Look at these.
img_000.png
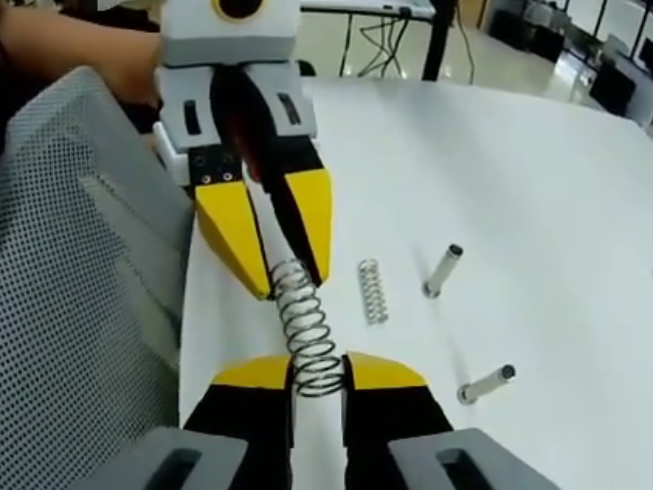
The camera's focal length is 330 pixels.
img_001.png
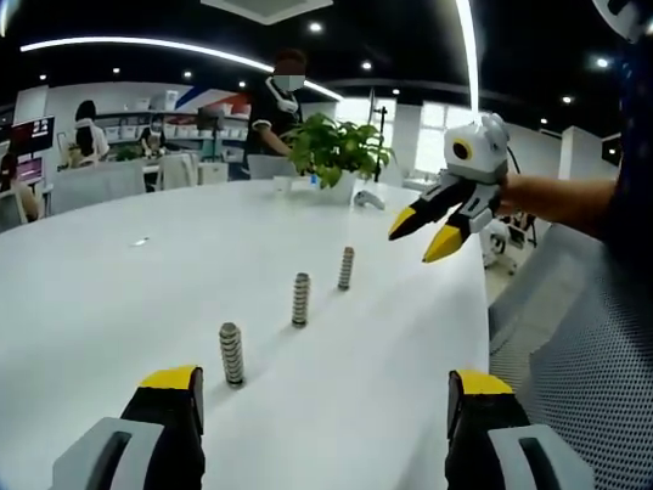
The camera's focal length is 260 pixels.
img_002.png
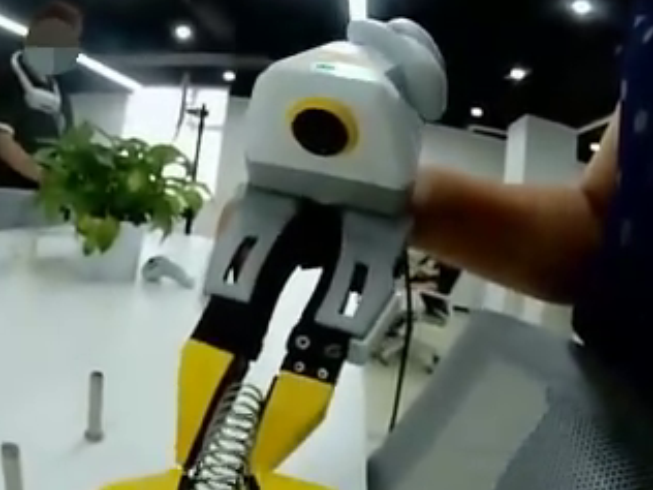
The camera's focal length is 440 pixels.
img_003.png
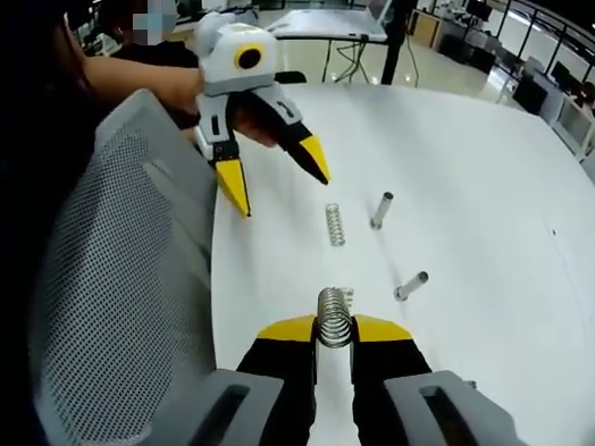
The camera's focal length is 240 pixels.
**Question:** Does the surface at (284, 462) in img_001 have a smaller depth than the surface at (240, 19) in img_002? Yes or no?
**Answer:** Yes.

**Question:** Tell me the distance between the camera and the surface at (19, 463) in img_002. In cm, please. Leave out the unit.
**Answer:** 16.3

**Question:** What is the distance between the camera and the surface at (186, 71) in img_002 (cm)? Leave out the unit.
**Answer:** 482.1

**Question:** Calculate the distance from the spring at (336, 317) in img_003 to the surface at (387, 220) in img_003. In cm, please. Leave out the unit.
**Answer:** 21.1

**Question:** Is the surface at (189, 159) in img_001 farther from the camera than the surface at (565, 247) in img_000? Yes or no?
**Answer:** Yes.

